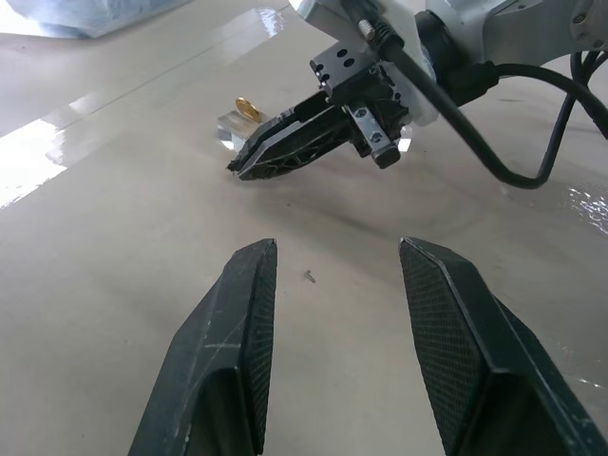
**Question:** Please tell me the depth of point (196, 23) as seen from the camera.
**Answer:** Approximately 0.395 m

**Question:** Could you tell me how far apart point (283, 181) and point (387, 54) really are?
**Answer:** Approximately 0.101 m

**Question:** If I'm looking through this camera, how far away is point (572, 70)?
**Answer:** Approximately 0.249 m

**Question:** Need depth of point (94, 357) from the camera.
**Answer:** Approximately 0.158 m

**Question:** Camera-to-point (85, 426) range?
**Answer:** Approximately 0.141 m

